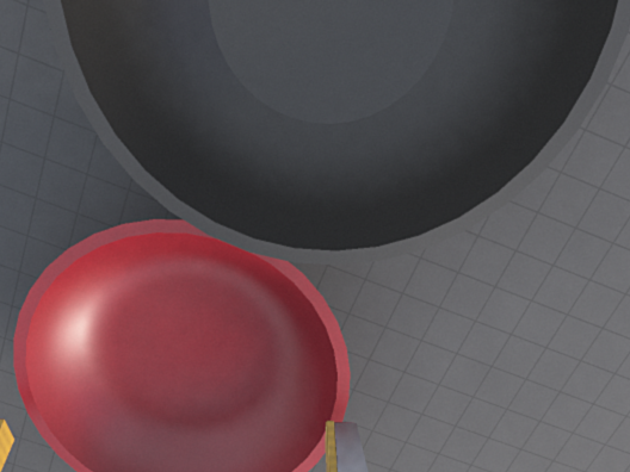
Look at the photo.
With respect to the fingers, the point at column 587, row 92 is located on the right.
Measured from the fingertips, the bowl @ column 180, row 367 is 2.2 centimeters away.
